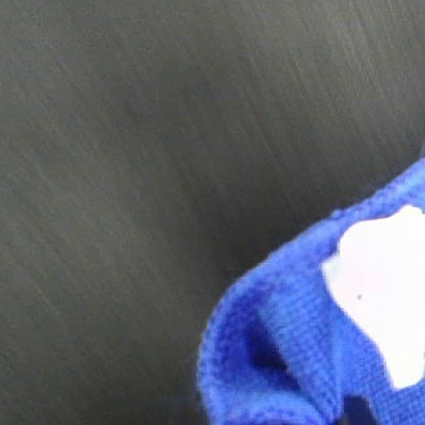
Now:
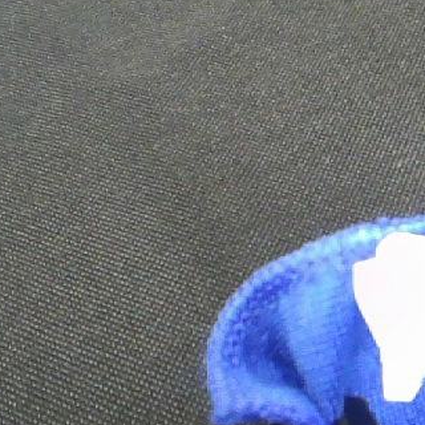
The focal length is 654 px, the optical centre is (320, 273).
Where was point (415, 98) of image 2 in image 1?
out of view
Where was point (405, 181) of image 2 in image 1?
out of view
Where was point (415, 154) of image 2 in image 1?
out of view
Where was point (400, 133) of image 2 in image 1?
out of view
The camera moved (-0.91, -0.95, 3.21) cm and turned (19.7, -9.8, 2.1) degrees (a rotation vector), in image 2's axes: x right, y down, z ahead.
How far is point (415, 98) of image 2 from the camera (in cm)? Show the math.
Same point in image 1: out of view, so can't triangulate
Depth by eye ~ 25.3 cm
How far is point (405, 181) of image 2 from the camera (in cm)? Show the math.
Same point in image 1: out of view, so can't triangulate
Depth by eye ~ 23.2 cm
